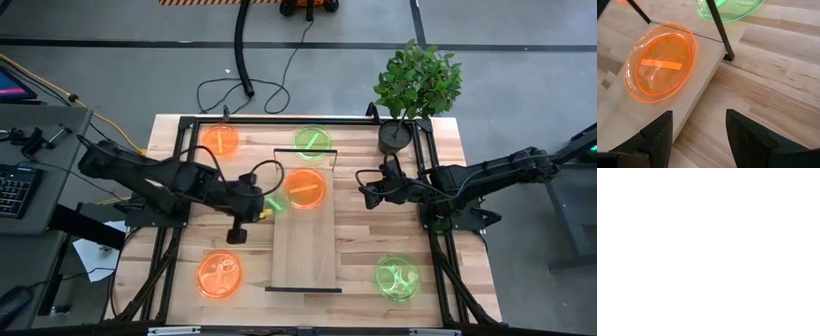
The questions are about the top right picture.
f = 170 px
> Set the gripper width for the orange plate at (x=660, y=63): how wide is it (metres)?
Somewhere near 0.162 metres.
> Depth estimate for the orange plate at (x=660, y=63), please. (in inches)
Looks like 12.5 inches.
